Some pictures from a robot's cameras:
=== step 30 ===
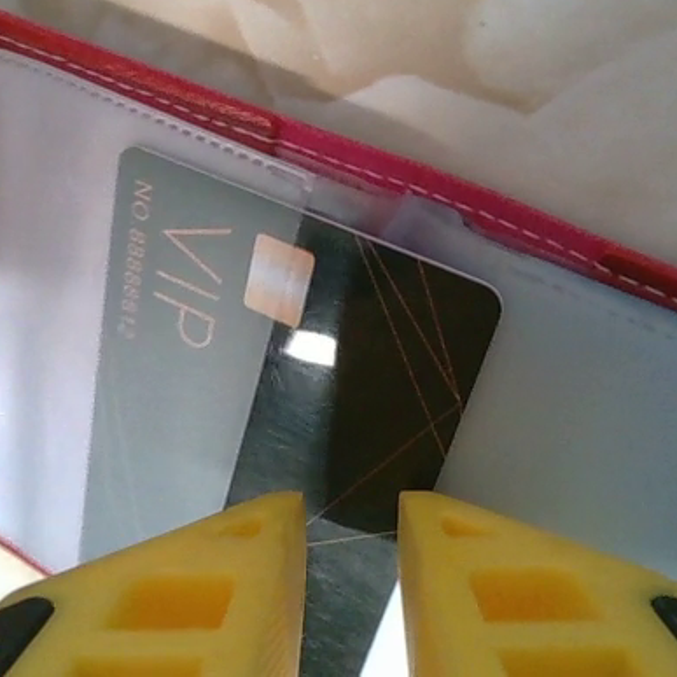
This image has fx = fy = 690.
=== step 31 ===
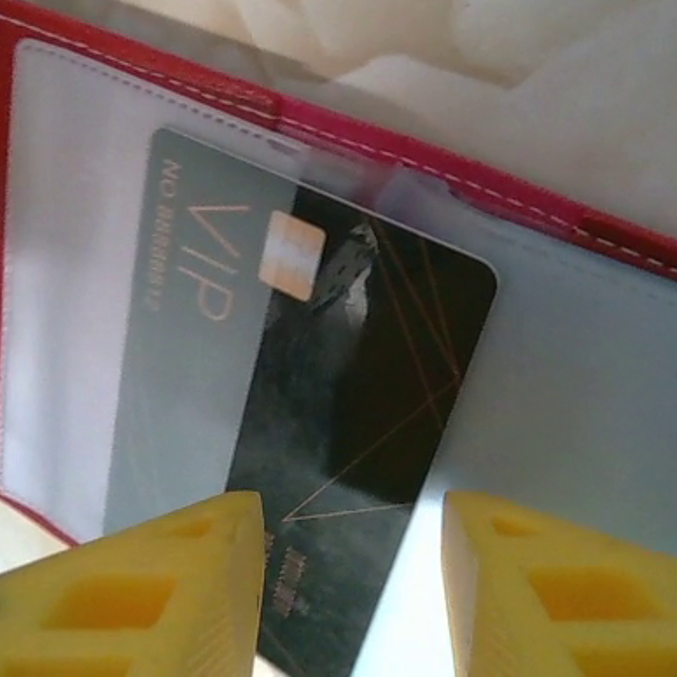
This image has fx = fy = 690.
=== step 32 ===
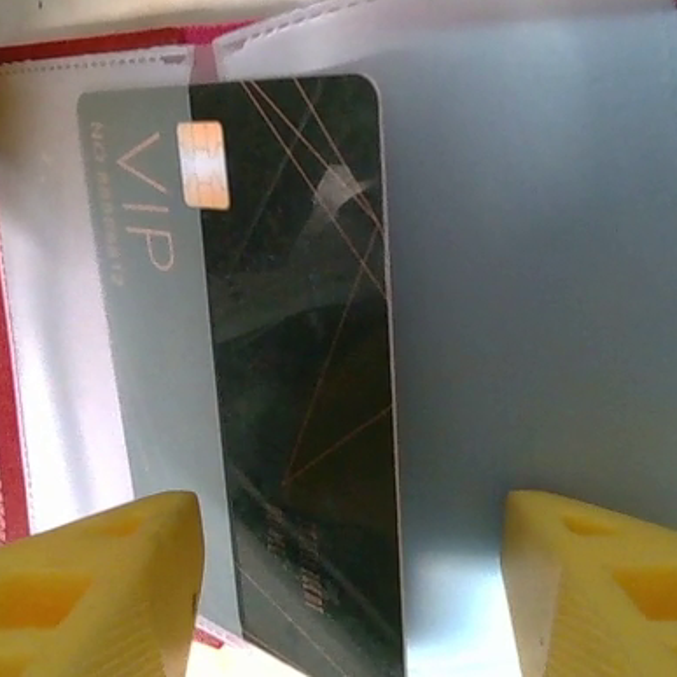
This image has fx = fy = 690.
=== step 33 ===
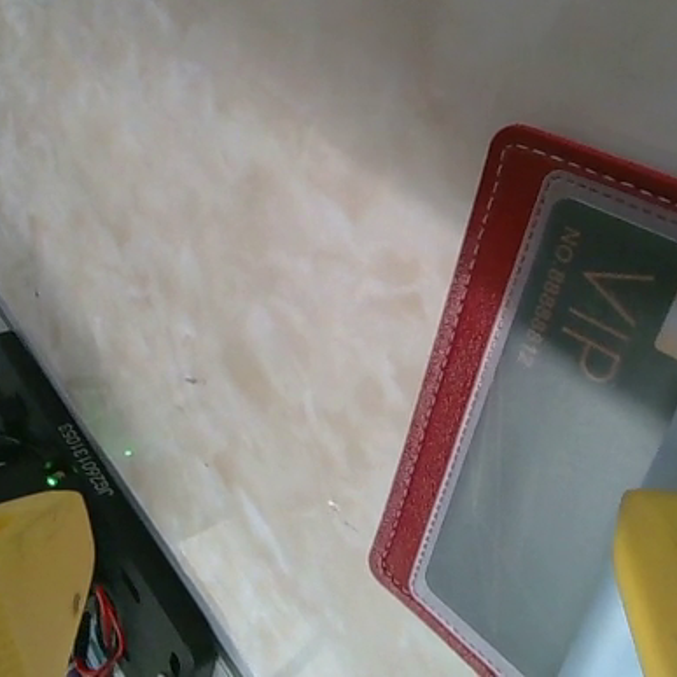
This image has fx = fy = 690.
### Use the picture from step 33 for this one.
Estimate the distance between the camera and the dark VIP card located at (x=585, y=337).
0.112 m

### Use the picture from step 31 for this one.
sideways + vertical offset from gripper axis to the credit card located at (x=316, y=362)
left 0.005 m, up 0.015 m

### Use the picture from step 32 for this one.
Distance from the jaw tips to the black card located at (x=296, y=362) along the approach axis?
0.011 m

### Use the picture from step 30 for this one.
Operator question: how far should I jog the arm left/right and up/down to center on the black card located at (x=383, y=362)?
right 0.004 m, up 0.023 m

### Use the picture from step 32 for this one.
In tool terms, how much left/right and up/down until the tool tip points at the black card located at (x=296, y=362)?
left 0.008 m, up 0.019 m

